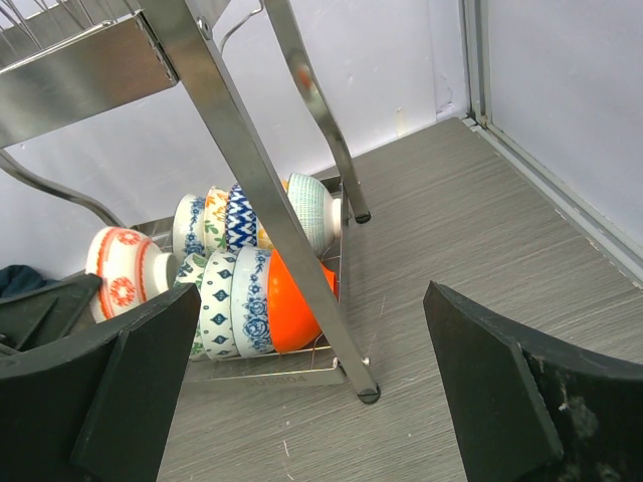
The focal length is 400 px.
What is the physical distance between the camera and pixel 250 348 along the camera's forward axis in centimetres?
37.6

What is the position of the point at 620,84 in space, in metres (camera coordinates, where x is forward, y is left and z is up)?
(0.393, -0.306, 0.162)

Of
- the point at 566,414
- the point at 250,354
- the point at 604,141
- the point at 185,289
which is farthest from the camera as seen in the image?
the point at 604,141

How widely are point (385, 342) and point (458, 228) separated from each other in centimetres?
18.1

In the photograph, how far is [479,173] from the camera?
0.555m

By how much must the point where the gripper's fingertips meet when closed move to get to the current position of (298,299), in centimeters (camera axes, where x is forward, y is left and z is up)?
(20.5, 1.3, -3.1)

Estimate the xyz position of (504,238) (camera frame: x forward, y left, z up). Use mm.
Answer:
(467, -225, 9)

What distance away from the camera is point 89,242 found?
0.735 meters

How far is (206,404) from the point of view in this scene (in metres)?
0.452

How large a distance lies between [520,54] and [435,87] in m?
0.151

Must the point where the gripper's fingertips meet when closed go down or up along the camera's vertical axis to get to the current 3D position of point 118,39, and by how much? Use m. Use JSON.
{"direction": "up", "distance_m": 0.102}

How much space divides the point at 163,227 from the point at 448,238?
1.501 ft

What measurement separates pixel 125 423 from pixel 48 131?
0.163 metres

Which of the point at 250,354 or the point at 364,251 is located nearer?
the point at 250,354

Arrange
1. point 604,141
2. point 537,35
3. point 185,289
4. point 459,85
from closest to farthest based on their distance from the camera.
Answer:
1. point 185,289
2. point 604,141
3. point 537,35
4. point 459,85

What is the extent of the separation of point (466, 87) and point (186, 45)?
0.624 m

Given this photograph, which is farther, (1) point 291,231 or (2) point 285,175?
(2) point 285,175

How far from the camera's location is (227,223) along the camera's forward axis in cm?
45.1

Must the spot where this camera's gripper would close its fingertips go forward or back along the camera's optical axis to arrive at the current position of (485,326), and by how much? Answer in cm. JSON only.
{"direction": "back", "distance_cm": 5.2}

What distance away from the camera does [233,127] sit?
0.617 ft

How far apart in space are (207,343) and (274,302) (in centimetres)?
8.4

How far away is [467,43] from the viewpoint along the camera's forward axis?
61.0 cm

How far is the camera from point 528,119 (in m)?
0.572

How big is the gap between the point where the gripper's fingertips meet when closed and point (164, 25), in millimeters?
121

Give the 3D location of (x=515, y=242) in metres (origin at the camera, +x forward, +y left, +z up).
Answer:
(0.457, -0.233, 0.004)

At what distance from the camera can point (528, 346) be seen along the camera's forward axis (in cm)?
8.4

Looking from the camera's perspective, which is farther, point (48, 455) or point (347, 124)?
point (347, 124)
